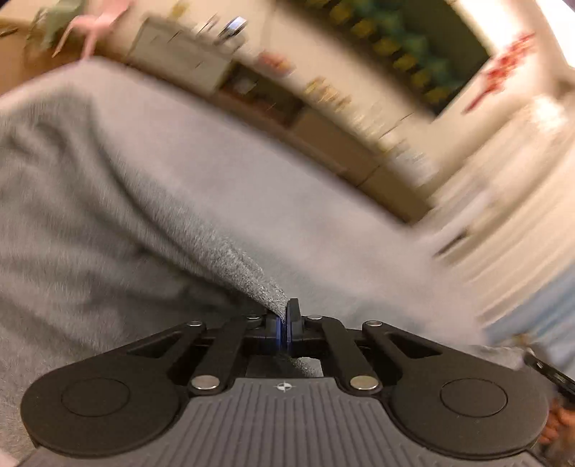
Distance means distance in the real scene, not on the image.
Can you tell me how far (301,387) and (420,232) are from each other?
2.241 m

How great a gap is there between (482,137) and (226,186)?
241.7cm

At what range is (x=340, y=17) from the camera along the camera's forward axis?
119.5 centimetres

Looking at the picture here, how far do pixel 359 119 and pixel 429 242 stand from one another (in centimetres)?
115.2

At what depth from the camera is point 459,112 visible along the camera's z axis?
1622 mm

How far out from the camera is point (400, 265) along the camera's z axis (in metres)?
0.528

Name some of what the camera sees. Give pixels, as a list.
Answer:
- grey knit garment [108, 201]

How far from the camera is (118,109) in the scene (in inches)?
11.95

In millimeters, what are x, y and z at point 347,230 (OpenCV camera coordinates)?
(111, -20, 469)

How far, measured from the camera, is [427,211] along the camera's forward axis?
73.23 inches

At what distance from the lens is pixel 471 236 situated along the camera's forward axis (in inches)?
76.05

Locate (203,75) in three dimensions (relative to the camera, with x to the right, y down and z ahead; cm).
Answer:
(-45.6, -93.2, 124.4)

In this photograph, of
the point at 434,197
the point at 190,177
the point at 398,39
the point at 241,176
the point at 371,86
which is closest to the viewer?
the point at 190,177

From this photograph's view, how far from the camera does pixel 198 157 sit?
1.128 feet

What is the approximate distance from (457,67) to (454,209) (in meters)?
1.113

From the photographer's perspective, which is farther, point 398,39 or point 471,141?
point 471,141

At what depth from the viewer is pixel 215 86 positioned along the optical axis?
4.260 feet

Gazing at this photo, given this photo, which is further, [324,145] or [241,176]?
[324,145]
